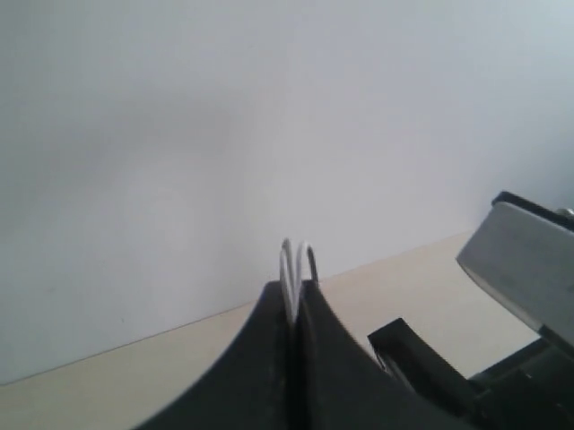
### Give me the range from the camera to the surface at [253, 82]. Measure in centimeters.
56.9 centimeters

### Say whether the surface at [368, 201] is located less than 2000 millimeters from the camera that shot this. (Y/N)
Y

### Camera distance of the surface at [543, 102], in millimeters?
893 millimeters

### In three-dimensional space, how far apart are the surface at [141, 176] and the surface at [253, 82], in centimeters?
18.5 centimeters

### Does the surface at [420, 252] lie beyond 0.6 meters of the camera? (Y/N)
Y

